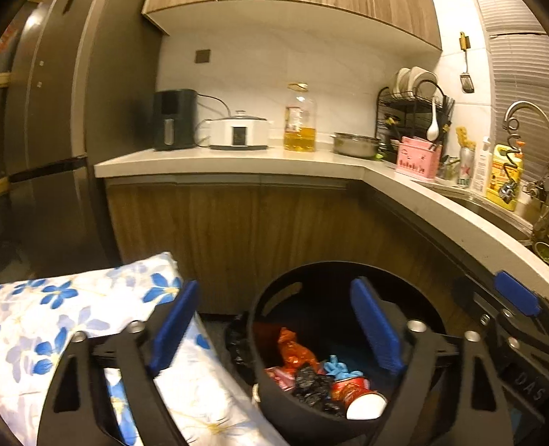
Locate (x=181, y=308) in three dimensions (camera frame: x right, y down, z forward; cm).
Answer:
(-4.0, 3.7, 8.5)

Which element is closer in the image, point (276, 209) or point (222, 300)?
point (276, 209)

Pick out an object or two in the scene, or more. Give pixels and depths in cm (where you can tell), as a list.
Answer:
- cooker (238, 130): 83.8 cm
- air fryer (174, 119): 85.4 cm
- red-and-white cup (362, 398)
- blue glove (339, 367): 35.4 cm
- floral blue-and-white cloth (62, 312)
- round black trash bin (276, 401): 14.6 cm

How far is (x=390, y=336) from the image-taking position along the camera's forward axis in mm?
66

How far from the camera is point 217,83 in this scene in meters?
1.011

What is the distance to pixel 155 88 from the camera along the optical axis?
3.150 feet

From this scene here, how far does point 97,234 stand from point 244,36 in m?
1.228

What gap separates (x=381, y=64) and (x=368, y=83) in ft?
0.601

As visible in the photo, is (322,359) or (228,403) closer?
(228,403)

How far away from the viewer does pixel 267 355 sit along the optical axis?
27.7 centimetres

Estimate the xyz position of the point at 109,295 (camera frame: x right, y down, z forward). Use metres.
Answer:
(-0.288, 0.126, 0.293)

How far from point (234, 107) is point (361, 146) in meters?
0.696

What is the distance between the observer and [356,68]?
100.7 centimetres

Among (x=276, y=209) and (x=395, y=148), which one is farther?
(x=395, y=148)

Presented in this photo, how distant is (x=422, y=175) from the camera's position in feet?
1.969

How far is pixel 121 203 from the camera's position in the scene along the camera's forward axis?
692mm

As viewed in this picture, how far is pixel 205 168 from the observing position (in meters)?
0.657

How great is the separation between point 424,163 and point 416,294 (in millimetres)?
543
